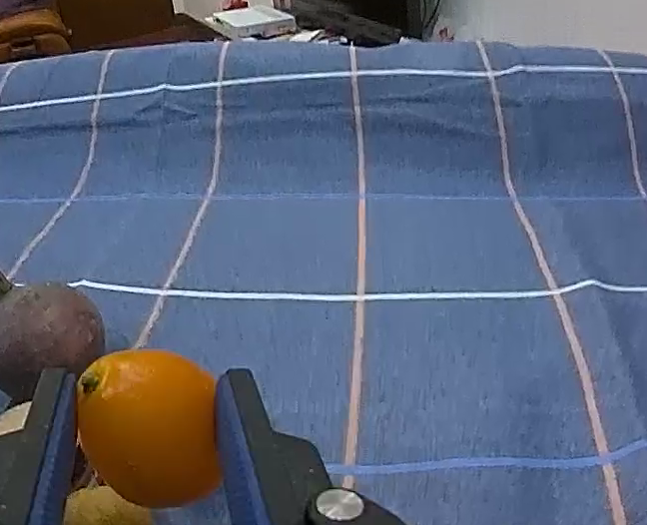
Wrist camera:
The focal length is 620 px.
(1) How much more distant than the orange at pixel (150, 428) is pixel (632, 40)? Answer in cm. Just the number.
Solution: 95.5
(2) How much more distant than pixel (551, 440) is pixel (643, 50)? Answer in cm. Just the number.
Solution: 85.1
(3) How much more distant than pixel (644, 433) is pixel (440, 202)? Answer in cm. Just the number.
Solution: 14.7
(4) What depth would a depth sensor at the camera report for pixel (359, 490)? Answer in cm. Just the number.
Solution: 18.4
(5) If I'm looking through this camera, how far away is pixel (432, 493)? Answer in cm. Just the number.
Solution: 18.2
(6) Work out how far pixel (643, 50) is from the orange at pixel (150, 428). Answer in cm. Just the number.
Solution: 123.9
